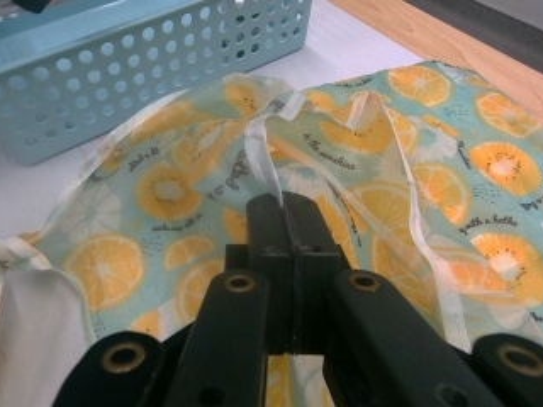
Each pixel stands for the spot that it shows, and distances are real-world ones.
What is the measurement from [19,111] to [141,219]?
0.109 m

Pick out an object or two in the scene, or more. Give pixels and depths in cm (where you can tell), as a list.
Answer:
- bag (167, 195)
- basket (124, 77): 25.9 cm

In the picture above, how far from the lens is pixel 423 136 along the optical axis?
27.1 centimetres

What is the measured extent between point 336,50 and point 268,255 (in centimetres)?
33.0

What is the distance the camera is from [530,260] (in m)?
0.232

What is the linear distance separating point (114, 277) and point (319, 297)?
0.172m

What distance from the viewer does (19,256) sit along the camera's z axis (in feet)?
0.620

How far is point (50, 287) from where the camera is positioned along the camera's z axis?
211 mm

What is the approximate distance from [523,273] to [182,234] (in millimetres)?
206

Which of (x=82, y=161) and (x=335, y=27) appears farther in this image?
(x=335, y=27)

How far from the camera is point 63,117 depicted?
0.251 metres

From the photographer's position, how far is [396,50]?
0.369m

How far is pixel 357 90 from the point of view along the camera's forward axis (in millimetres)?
300

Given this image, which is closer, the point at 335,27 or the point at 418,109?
the point at 418,109

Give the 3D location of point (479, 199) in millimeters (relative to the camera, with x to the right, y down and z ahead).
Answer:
(136, -3, 252)

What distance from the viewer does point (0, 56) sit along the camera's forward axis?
0.342 m

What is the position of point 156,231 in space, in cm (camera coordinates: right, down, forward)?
(-7.3, 1.8, 23.1)

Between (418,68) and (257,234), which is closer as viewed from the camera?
(257,234)
